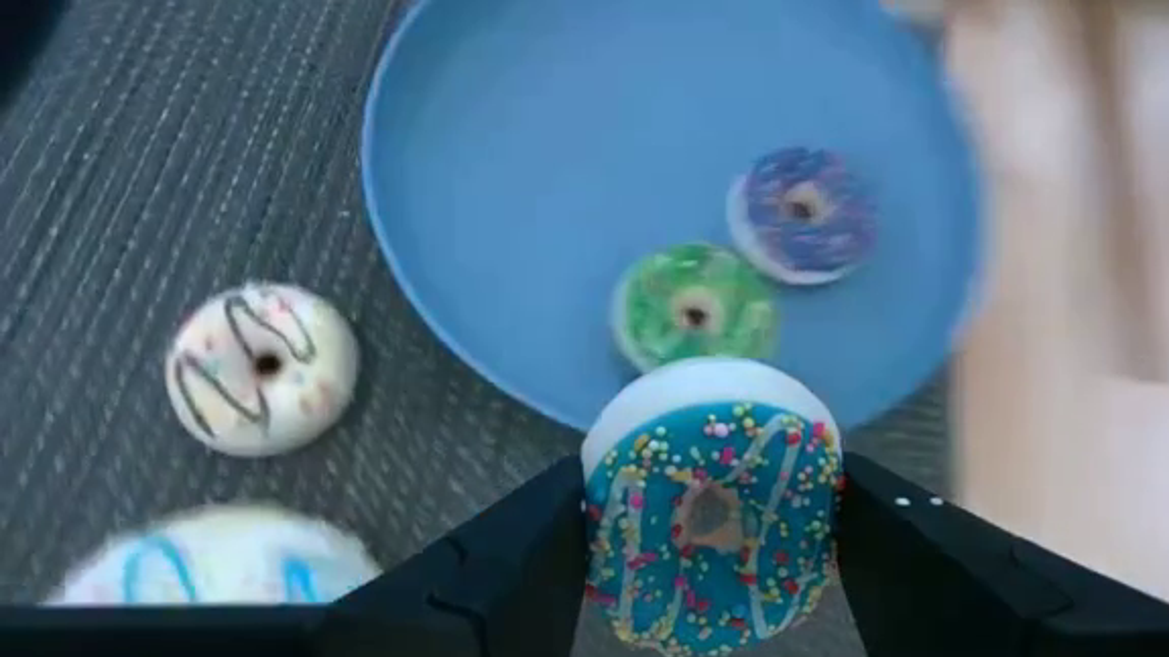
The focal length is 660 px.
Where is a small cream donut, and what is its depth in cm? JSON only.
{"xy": [265, 359], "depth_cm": 17.4}
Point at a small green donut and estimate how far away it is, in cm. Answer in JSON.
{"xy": [694, 308], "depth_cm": 19.3}
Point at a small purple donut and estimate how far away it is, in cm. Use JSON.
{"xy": [797, 202], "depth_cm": 21.3}
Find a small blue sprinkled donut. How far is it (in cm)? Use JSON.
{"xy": [712, 446], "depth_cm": 9.0}
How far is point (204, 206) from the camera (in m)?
0.203
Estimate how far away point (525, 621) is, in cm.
7.0
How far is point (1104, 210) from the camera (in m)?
0.257
